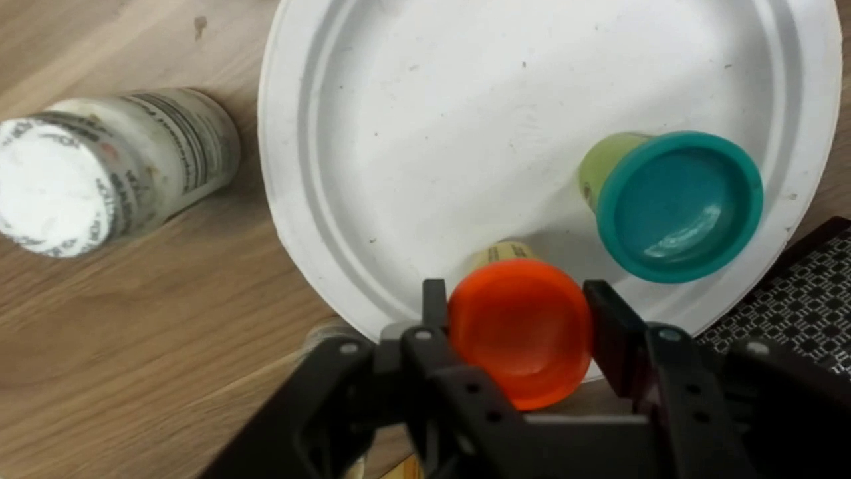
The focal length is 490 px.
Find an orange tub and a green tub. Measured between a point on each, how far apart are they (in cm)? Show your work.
Orange tub: pixel (522, 332), depth: about 16.0 cm
Green tub: pixel (678, 206), depth: about 16.0 cm
Offset in the image plane: about 6.6 cm
Depth offset = 16.0 - 16.0 = 0.0 cm
Total distance = sqrt(offset in the image plane^2 + depth offset^2) = sqrt(6.6^2 + 0.0^2) = 6.6 cm
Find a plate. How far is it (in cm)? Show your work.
Pixel: (425, 140)
Edge pixels: (262, 169), (823, 169)
Span in pixels = 823 - 262 = 561 px
True span: about 21.7 cm
Depth = focal length * true span / span in pixels = 490 * 21.7 / 561 = 19.0 cm
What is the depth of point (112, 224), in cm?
13.7
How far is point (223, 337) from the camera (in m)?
0.247
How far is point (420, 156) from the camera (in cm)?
20.8
